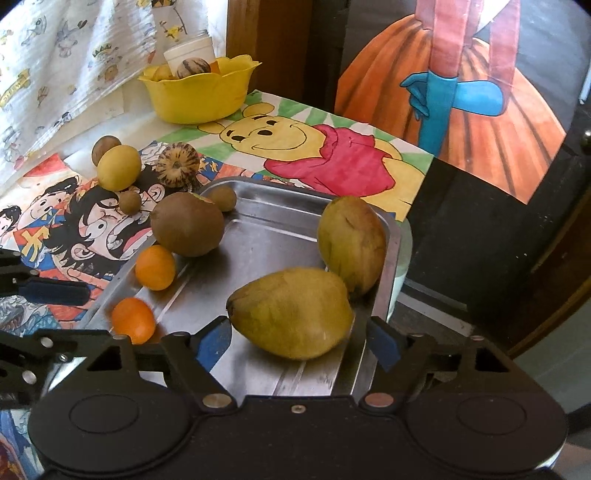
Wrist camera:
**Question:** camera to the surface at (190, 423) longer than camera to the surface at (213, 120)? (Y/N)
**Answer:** N

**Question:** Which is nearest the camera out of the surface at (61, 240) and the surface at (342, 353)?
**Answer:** The surface at (342, 353)

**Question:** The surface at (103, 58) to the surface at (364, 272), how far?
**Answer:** 497 millimetres

